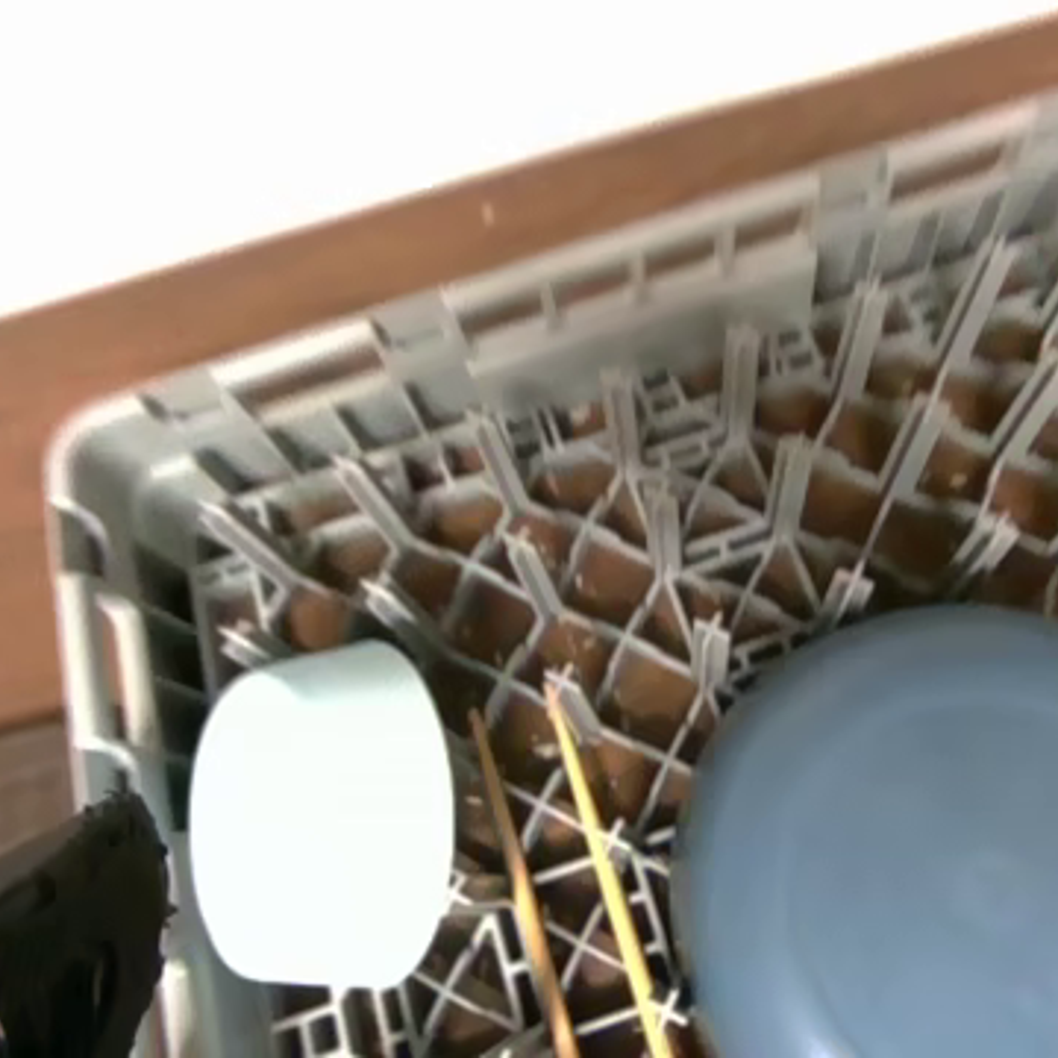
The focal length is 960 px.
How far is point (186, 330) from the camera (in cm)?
50.8
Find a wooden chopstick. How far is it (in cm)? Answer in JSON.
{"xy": [480, 730], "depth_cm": 38.9}
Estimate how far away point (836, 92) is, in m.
0.53
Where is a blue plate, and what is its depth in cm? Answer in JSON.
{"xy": [918, 765], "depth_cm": 29.0}
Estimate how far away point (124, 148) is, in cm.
44.9
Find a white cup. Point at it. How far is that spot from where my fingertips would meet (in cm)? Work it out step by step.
Where the fingertips would meet: pixel (609, 874), depth ≈ 9.5 cm
White cup: pixel (321, 797), depth ≈ 29.1 cm
Ahead = object depth − fingertip depth = 29.1 − 9.5 = 19.6 cm
Right of the fingertips ≈ -8.8 cm
Down from the fingertips ≈ 4.9 cm
Straight-line distance = √(ahead² + right² + down²) = √(19.6² + (-8.8)² + 4.9²) = 22.0 cm
